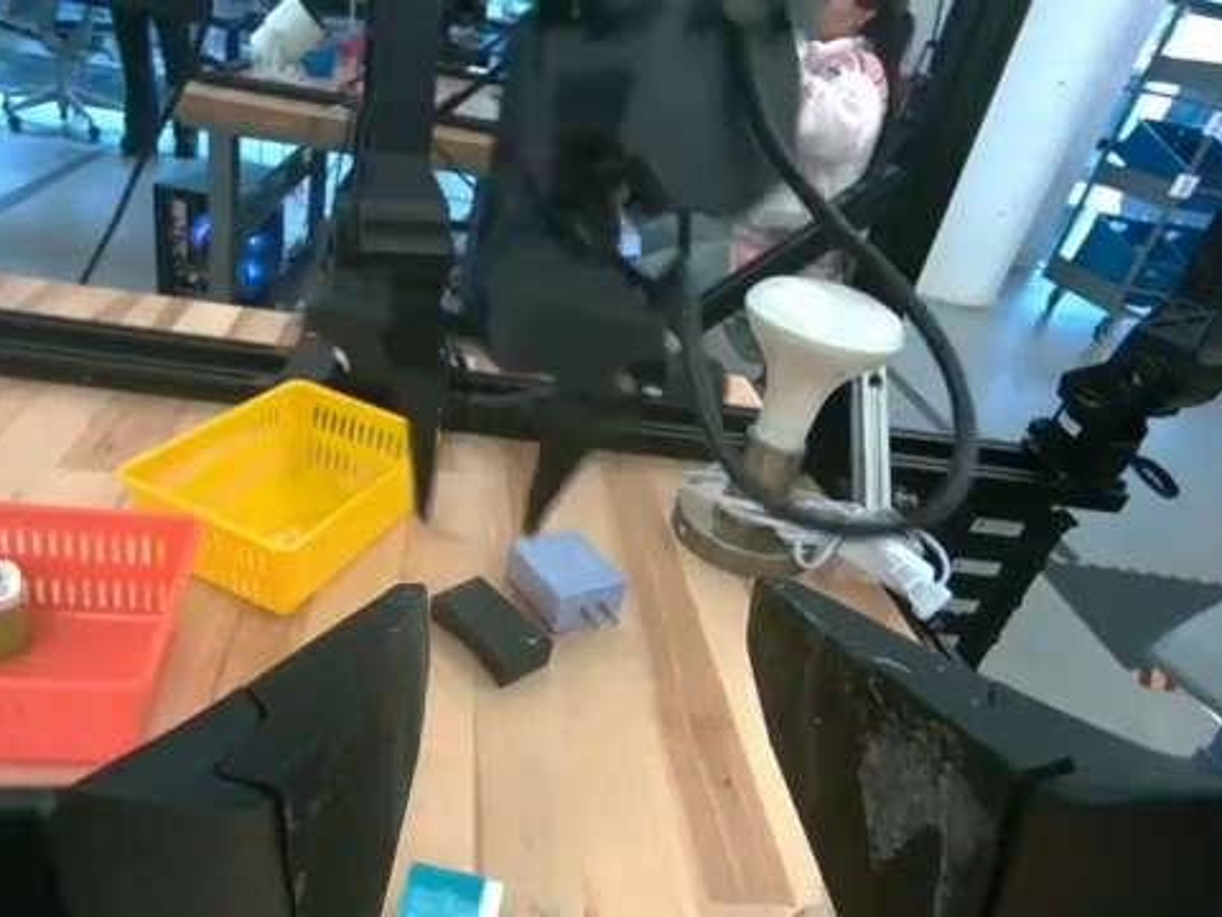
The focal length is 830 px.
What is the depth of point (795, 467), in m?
0.535
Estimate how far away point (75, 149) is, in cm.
404.0
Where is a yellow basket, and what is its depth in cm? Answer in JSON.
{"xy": [291, 472], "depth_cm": 53.9}
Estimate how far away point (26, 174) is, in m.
3.679
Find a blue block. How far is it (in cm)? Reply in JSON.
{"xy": [566, 582], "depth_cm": 45.3}
